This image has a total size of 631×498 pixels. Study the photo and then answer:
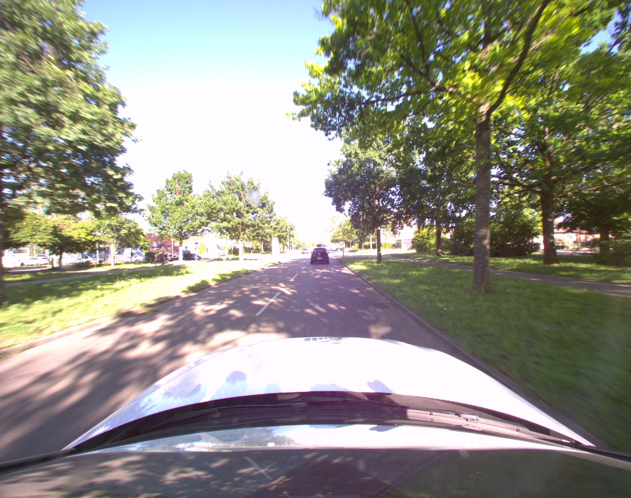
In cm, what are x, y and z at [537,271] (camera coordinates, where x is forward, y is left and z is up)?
(1069, -983, -108)

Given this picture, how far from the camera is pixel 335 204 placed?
16.8 metres

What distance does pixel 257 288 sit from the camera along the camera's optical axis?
961 cm

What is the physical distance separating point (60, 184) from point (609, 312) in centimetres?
1660

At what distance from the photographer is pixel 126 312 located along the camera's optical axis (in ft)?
20.2

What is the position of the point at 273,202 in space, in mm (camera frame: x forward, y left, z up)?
(27139, 5283, 5163)

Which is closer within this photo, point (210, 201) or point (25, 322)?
point (25, 322)

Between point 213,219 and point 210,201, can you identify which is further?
point 213,219

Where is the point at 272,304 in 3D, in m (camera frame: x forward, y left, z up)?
(6.71, 1.35, -1.60)

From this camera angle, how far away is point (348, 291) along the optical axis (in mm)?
8546

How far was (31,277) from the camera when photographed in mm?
14820

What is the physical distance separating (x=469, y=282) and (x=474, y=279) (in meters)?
0.24

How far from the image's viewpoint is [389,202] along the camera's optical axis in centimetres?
1842

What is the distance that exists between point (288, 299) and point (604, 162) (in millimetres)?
12360

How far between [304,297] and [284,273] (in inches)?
304

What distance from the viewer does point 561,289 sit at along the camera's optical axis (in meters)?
6.45

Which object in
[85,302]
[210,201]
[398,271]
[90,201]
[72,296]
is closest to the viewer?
[85,302]

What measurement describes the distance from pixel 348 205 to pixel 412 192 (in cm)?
469

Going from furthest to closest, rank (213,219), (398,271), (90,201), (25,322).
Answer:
1. (213,219)
2. (398,271)
3. (90,201)
4. (25,322)

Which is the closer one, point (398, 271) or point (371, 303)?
point (371, 303)

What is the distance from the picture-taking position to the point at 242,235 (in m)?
29.1

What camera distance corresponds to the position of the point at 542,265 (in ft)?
38.4

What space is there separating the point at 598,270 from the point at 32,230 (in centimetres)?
3035
